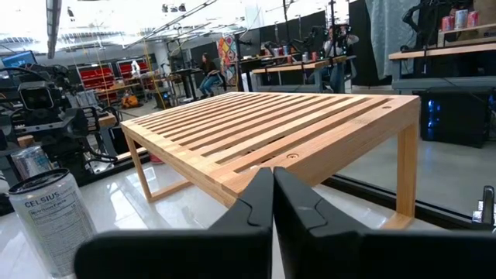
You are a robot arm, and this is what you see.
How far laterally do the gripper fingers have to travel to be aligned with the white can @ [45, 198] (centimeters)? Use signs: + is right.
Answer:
-22.2
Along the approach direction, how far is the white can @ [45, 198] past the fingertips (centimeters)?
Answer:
12.5
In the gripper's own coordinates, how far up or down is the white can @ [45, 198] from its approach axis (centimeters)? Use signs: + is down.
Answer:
9.3
